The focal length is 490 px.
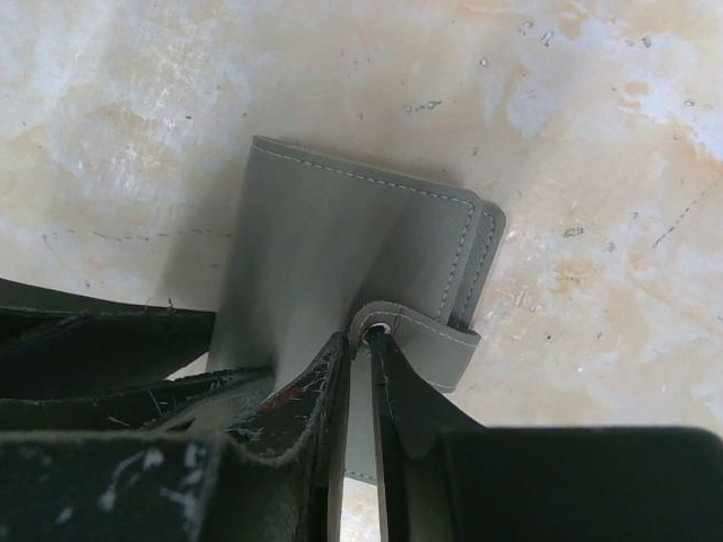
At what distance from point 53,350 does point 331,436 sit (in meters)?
0.073

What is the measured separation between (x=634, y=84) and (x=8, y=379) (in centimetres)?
18.3

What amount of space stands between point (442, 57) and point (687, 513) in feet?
0.460

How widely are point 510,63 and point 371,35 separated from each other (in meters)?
0.042

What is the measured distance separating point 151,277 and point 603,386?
0.163 meters

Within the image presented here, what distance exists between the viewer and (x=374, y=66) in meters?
0.148

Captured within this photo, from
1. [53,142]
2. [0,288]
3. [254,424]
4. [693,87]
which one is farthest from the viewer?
[53,142]

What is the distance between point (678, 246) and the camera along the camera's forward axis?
15.2 cm

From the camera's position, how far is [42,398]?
0.411ft

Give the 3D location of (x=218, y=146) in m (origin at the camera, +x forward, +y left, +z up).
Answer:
(0.159, 0.046, 0.040)

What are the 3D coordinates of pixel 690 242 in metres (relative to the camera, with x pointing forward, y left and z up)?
(0.151, -0.105, 0.009)

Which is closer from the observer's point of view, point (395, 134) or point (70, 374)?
point (70, 374)

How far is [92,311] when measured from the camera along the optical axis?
12.7 centimetres

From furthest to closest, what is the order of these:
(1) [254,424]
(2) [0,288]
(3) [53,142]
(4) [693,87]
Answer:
(3) [53,142] > (4) [693,87] > (2) [0,288] > (1) [254,424]

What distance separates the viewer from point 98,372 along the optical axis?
136 mm

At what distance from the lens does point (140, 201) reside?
16.7 centimetres

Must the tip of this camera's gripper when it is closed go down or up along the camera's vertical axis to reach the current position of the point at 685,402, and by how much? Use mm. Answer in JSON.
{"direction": "down", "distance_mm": 24}

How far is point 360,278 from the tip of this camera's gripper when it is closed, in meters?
0.020

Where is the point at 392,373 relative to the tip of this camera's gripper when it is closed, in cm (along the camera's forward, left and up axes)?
(-4.1, -0.7, -0.1)

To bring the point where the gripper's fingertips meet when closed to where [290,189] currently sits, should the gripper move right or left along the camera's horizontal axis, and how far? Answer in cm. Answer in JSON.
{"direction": "left", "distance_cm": 2.2}

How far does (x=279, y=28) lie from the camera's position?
5.83 inches

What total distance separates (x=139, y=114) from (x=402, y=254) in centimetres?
9.6

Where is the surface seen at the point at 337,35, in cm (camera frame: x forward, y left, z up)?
(14.7, 0.7, 7.1)

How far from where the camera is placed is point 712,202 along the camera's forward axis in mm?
147

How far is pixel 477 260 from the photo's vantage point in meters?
0.158

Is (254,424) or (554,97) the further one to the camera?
(554,97)

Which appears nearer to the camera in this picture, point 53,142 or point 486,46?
point 486,46
